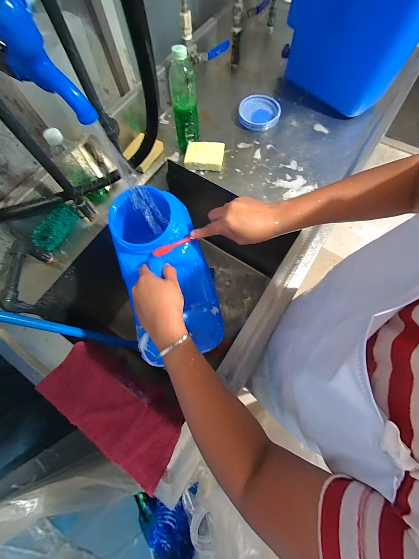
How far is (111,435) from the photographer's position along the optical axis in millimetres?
414

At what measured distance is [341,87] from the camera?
646 mm

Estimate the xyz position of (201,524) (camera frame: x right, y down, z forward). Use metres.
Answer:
(-0.021, 0.611, 0.545)

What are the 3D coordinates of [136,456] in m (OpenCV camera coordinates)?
(-0.135, 0.326, 0.403)

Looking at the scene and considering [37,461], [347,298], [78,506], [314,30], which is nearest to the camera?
[347,298]

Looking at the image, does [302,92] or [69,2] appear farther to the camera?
[302,92]

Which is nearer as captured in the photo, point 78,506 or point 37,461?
point 78,506

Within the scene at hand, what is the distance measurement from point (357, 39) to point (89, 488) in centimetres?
121.3

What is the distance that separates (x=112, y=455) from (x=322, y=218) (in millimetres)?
557

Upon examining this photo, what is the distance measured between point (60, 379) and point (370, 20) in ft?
3.52

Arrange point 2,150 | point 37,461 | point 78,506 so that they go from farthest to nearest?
point 2,150 > point 37,461 > point 78,506

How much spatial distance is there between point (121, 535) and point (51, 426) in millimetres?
301

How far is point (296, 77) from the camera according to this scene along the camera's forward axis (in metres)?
0.67

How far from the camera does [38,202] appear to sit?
0.48m

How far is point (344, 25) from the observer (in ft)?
1.79

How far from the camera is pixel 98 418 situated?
1.358ft

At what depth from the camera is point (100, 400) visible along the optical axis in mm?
425

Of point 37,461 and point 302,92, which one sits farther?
point 302,92

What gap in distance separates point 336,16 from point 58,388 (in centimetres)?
106.5

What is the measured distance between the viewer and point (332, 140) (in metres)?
0.64

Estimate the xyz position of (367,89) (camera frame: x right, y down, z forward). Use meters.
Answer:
(0.460, -0.550, 0.634)

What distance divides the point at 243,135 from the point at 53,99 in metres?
0.47

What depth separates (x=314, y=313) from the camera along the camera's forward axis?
10.96 inches
